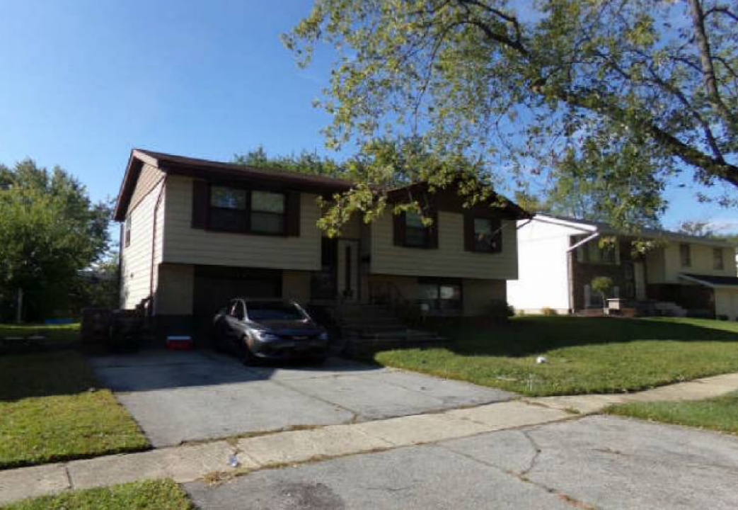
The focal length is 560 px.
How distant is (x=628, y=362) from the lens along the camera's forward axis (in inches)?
503

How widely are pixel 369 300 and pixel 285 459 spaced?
13.2 meters

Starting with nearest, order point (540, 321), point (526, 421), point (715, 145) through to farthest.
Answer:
point (526, 421) < point (715, 145) < point (540, 321)

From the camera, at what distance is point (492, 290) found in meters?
21.4

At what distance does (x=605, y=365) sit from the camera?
12359 mm

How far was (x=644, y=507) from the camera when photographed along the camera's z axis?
169 inches

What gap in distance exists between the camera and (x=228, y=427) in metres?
6.81

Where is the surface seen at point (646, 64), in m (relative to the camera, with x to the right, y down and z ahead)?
(4.68, -3.21, 9.42)

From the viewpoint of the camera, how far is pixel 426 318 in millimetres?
19125

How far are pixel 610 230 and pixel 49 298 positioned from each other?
86.8ft

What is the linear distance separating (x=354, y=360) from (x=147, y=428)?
736 centimetres

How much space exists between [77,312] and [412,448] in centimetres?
3024

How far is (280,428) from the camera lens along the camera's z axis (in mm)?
6797

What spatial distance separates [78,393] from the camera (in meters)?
8.43

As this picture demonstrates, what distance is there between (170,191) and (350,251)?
20.2ft

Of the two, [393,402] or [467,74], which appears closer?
[393,402]

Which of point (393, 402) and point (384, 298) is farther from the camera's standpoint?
point (384, 298)

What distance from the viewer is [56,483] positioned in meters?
4.70

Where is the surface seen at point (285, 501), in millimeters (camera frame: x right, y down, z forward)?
(-653, 1929, 4363)

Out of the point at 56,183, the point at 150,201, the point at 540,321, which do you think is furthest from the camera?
the point at 56,183

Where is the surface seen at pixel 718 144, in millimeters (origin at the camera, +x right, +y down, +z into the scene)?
(5855, -1843, 9344)

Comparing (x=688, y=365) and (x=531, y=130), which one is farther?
(x=688, y=365)

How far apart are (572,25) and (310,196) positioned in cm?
949
